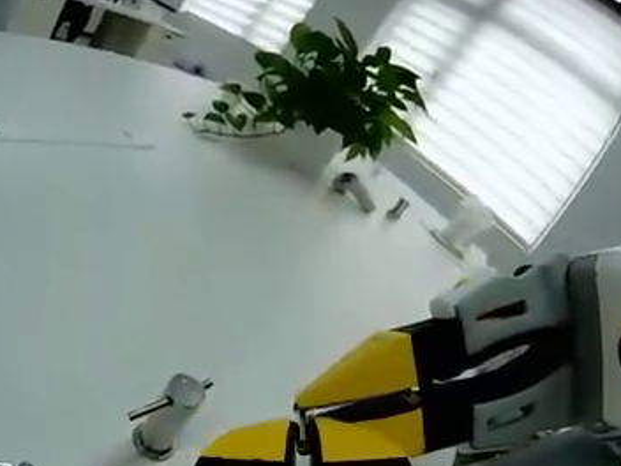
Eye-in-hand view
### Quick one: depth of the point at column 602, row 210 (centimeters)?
Its depth is about 185.5cm.

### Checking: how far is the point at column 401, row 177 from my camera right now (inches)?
94.9in, roughly.

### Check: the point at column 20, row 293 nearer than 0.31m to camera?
Yes.

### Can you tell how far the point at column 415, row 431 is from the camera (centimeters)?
Estimated at 12.5cm.

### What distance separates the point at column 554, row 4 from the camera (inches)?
72.4in from the camera.

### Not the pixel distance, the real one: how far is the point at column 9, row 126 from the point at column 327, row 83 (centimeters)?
My estimate is 61.7cm.

